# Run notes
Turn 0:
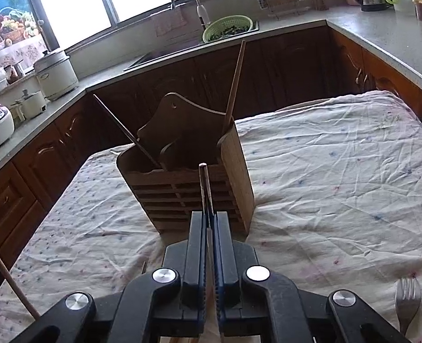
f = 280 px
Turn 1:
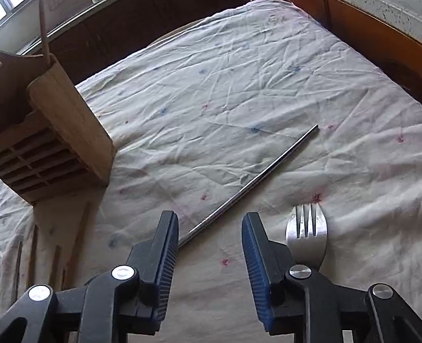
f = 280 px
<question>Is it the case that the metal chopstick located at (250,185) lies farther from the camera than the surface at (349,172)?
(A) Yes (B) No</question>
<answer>A</answer>
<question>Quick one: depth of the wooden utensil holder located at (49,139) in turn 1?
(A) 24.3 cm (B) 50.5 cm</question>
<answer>A</answer>
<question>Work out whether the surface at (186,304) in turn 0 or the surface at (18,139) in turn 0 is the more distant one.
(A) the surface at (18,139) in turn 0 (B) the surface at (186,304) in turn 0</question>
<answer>A</answer>
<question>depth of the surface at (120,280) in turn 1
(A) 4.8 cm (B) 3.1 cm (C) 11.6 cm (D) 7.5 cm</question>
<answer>D</answer>
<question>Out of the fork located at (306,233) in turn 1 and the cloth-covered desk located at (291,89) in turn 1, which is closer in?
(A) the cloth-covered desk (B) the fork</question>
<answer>B</answer>
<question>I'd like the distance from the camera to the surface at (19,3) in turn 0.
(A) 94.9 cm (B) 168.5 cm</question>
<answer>B</answer>
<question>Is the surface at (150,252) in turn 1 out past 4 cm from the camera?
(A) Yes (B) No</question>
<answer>A</answer>
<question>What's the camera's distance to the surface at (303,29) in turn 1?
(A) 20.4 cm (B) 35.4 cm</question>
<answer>B</answer>
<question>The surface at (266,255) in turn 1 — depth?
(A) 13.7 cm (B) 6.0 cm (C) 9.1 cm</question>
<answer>C</answer>
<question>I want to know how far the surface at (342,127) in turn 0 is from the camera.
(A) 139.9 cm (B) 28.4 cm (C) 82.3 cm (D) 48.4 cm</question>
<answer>D</answer>
